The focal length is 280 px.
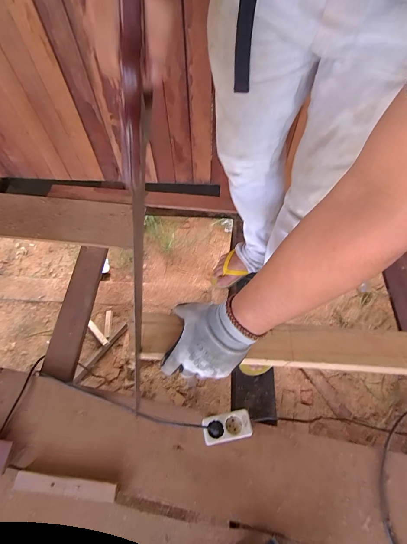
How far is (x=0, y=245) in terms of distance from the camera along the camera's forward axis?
202.9 centimetres

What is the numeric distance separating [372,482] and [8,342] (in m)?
1.882

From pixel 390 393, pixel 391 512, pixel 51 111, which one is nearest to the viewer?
pixel 391 512

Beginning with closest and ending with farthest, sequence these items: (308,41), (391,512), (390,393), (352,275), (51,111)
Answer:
(352,275), (308,41), (391,512), (51,111), (390,393)

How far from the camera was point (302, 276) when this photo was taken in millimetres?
270

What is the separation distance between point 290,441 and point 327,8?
0.780m

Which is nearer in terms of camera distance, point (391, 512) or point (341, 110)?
point (341, 110)

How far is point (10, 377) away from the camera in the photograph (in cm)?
73.2

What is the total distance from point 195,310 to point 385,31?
40.9 centimetres

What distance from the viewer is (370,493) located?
1.943 ft

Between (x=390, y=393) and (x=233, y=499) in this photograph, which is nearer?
(x=233, y=499)

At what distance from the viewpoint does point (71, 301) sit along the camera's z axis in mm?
829

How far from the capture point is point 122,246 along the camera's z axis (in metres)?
0.947

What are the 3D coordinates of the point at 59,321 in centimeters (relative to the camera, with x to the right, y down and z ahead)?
(-41.1, 14.2, 80.3)

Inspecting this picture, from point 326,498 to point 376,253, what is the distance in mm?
632

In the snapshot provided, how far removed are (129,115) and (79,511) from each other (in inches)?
29.57

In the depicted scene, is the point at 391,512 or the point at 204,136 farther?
the point at 204,136

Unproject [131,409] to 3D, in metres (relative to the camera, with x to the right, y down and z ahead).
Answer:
(-0.176, 0.336, 0.686)

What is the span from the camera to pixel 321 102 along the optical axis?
0.412 meters

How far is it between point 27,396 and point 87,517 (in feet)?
0.986

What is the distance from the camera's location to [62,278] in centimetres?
185.3

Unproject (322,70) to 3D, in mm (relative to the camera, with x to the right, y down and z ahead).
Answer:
(176, -296, 415)

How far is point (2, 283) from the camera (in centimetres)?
183.0
